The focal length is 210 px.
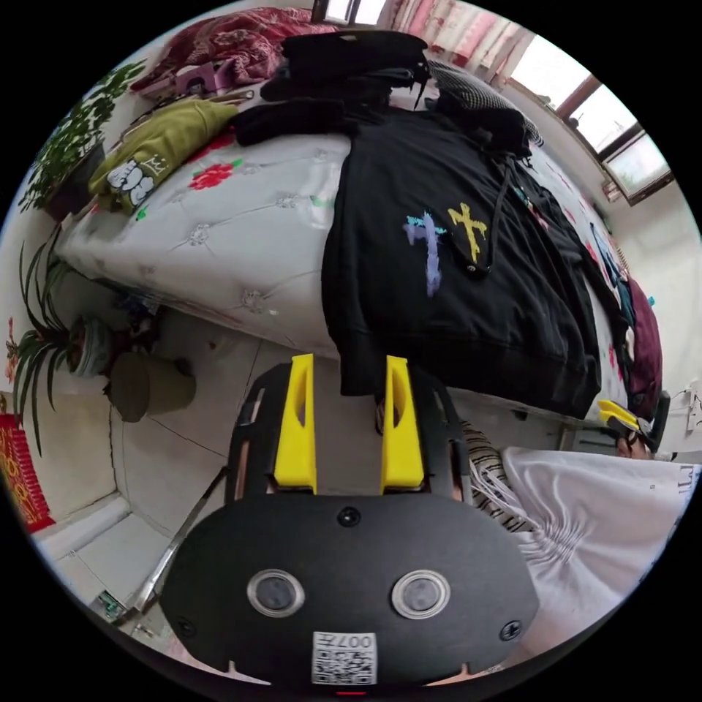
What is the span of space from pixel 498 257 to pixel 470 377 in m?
0.180

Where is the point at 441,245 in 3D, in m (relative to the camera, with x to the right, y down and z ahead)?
(0.103, -0.131, 0.208)

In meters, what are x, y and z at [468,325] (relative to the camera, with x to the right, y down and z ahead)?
(0.127, -0.036, 0.205)

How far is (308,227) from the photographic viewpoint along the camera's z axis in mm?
198

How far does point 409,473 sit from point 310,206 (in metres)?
0.269

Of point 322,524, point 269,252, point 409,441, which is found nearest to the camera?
point 322,524

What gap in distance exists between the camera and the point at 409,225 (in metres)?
0.212

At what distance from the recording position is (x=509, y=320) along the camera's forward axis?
0.719ft

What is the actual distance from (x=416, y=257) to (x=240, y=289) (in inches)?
8.04

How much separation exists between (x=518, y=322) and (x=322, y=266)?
259mm

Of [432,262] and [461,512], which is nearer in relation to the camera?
[461,512]

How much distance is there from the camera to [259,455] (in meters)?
0.066

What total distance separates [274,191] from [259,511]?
305 mm

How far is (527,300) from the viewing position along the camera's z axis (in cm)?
23.2

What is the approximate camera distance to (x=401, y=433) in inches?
3.01

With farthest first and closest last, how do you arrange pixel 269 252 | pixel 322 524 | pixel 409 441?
pixel 269 252 → pixel 409 441 → pixel 322 524

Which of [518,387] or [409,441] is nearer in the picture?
[409,441]

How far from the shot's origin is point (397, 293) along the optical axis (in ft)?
0.654

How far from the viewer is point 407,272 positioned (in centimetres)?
19.9

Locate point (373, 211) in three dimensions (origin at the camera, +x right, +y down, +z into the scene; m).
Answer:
(0.024, -0.177, 0.214)

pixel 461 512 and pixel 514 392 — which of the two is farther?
pixel 514 392

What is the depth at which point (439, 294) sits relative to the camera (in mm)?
199

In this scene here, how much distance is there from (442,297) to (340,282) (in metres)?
0.107
